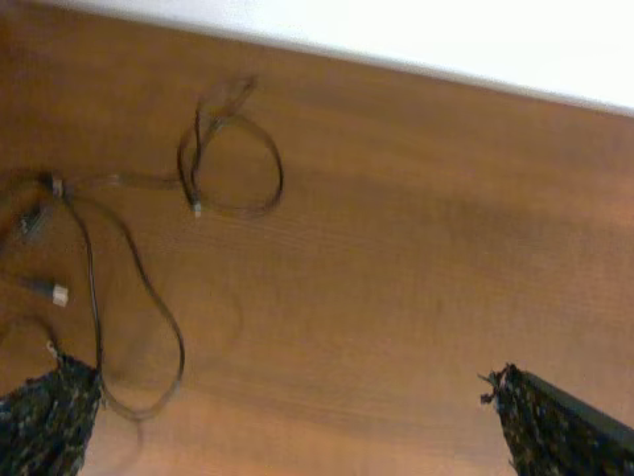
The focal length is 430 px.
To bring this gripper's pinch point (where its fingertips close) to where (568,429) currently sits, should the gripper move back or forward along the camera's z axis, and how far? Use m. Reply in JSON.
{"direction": "back", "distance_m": 0.019}

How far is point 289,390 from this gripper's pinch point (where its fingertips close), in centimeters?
37.0

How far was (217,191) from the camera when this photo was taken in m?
0.48

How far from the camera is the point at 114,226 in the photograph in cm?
46.9

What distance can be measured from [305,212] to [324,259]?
0.189 feet

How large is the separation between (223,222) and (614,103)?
19.19 inches

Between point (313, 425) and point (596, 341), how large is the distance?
31.7cm

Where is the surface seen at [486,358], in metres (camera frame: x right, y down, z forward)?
(0.180, 0.128, 0.458)

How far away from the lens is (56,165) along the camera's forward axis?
0.48 metres

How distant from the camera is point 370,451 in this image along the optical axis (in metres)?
0.43

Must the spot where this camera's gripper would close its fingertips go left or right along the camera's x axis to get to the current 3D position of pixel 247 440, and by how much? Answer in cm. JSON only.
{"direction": "left", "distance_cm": 6.7}

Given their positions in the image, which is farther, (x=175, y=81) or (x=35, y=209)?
(x=175, y=81)

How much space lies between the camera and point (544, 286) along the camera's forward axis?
1.562 feet

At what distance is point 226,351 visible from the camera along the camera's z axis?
448mm

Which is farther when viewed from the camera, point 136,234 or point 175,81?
point 175,81

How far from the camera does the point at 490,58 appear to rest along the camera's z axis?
0.48 metres

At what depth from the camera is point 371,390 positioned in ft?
1.46

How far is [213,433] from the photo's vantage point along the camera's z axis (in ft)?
1.42

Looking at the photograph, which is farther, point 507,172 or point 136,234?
point 507,172

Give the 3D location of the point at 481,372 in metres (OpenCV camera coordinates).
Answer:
(0.173, 0.142, 0.455)

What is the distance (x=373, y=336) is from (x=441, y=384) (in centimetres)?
8.6

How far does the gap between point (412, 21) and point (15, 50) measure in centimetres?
47.2

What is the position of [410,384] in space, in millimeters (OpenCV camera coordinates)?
(97, 152, 449)

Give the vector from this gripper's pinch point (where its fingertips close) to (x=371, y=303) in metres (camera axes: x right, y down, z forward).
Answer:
(0.062, 0.037, 0.369)

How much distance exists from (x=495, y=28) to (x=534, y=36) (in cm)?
4.0
